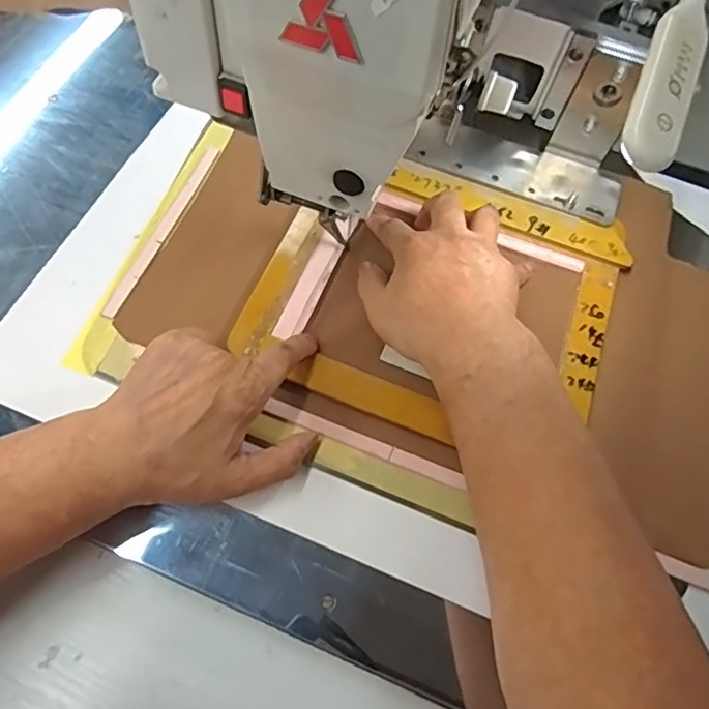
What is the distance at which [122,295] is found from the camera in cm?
40.0

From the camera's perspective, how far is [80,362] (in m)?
0.378

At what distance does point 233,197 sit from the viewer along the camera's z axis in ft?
1.460

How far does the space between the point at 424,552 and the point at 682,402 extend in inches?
7.87

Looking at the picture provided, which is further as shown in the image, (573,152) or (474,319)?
(573,152)

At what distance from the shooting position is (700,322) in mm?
427

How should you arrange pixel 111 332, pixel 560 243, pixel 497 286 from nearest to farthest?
pixel 497 286
pixel 111 332
pixel 560 243

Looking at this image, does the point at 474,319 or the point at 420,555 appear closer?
the point at 474,319

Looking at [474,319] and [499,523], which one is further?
[474,319]

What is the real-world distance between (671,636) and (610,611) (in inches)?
1.02

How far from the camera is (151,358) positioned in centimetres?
33.0

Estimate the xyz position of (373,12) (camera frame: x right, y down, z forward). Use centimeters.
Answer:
(0.7, -13.5, 22.6)

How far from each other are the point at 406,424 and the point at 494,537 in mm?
103

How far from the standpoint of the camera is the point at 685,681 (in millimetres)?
239

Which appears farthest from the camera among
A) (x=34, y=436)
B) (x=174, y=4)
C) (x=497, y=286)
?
(x=497, y=286)

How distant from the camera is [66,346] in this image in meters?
0.383

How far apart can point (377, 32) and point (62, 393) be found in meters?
0.288

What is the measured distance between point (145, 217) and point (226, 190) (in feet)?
0.212

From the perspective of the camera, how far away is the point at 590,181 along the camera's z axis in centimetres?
46.4

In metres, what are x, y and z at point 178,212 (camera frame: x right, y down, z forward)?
(-0.133, -0.107, 0.433)

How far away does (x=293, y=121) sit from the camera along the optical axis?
30.3cm

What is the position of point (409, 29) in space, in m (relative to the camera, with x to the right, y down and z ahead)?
(0.022, -0.129, 0.228)

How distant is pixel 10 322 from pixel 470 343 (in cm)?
30.4
